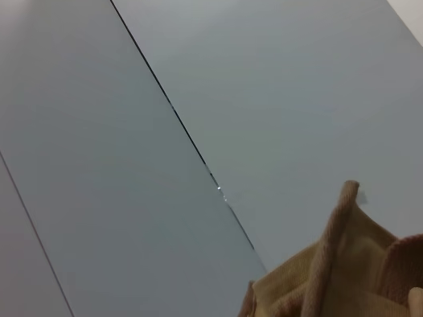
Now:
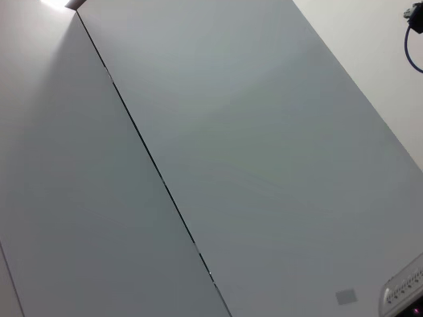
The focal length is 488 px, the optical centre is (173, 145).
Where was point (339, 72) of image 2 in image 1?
out of view
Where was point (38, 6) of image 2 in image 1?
out of view
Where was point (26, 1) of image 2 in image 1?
out of view
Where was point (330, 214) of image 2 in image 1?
[341, 117]
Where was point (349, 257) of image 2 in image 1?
[360, 160]
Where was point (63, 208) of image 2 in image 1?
[65, 123]
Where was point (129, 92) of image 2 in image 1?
[124, 2]
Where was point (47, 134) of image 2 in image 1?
[40, 46]
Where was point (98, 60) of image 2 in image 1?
out of view
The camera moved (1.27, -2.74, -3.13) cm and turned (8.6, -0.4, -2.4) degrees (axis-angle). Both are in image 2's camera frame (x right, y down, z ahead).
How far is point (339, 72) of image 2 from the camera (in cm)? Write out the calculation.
Match in image 1: out of view, so can't triangulate
Estimated depth ≈ 83.2 cm
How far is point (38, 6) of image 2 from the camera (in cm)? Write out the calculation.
Match in image 1: out of view, so can't triangulate
Estimated depth ≈ 105.9 cm
